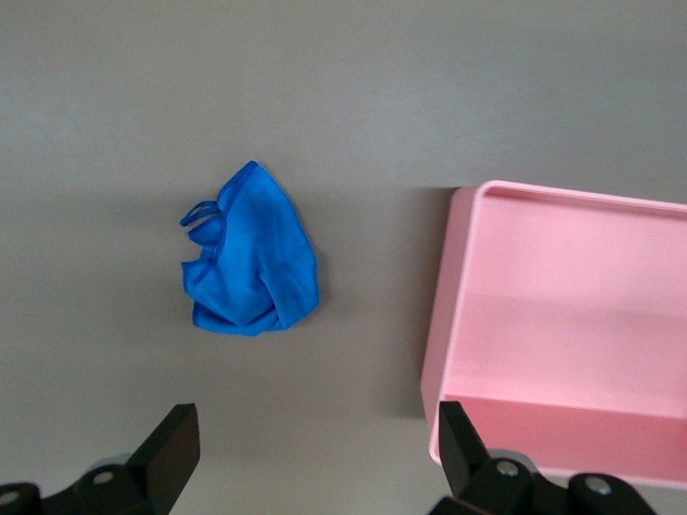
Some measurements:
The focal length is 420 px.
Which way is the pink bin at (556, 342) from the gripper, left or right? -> Looks like right.
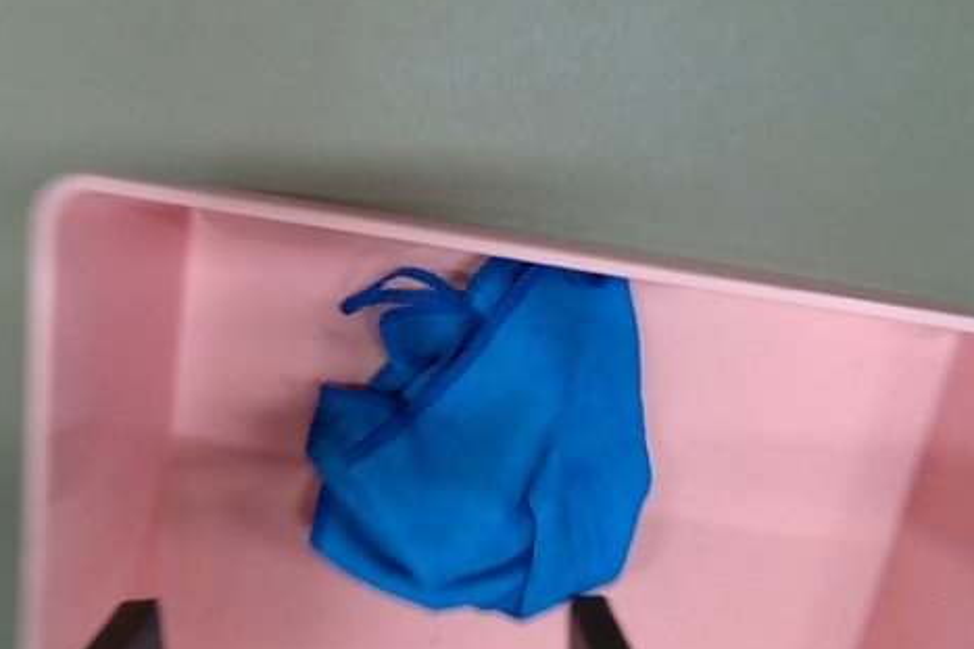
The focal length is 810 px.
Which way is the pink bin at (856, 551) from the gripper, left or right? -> Looks like right.
